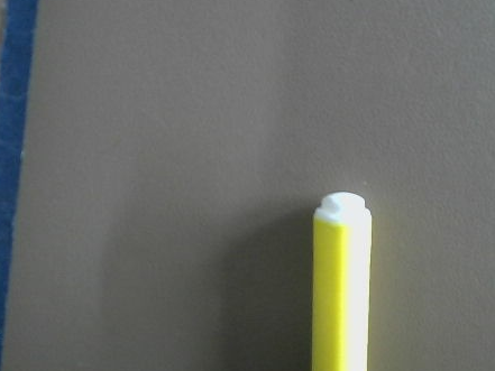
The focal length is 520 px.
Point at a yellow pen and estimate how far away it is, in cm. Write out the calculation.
Location: (340, 305)
Opposite edges: (312, 298), (368, 299)
Size in pixels = sqrt((368 - 312)^2 + (299 - 298)^2) = 56 px
Actual size ≈ 1.6 cm
Depth = focal length * actual size / size in pixels = 520 * 1.6 / 56 = 14.9 cm
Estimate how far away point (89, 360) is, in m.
0.160
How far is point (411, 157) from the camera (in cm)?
15.2
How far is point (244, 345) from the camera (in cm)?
15.8
